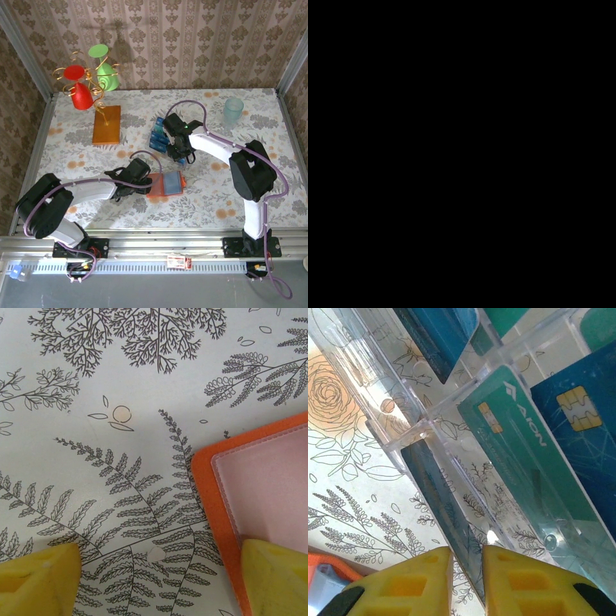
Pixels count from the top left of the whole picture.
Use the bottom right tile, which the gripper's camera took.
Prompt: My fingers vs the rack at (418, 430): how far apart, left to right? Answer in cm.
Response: left 2.5 cm

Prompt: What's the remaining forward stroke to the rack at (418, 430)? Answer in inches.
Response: 2.2 in

